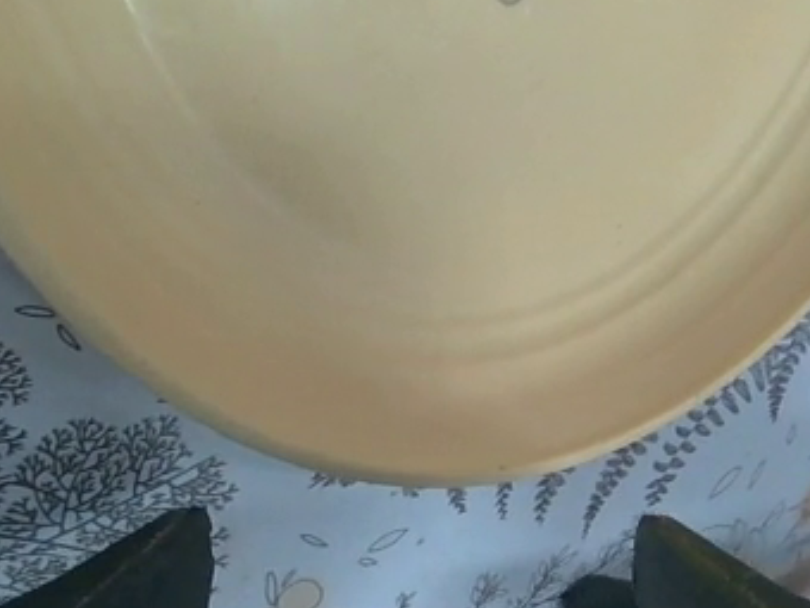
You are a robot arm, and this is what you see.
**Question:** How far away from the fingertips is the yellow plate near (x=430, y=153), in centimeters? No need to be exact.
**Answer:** Around 6 centimeters.

